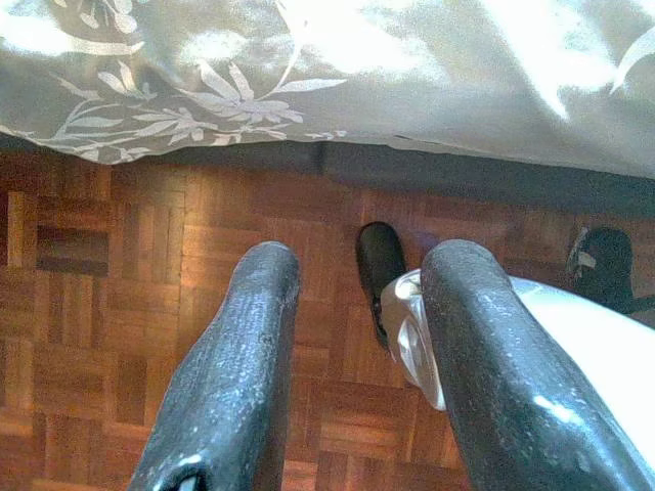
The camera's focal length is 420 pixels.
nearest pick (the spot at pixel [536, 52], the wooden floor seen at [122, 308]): spot at pixel [536, 52]
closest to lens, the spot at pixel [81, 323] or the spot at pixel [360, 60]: spot at pixel [360, 60]
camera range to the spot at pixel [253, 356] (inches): 2.4
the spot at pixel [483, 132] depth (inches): 12.2
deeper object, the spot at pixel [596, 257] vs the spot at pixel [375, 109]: spot at pixel [596, 257]
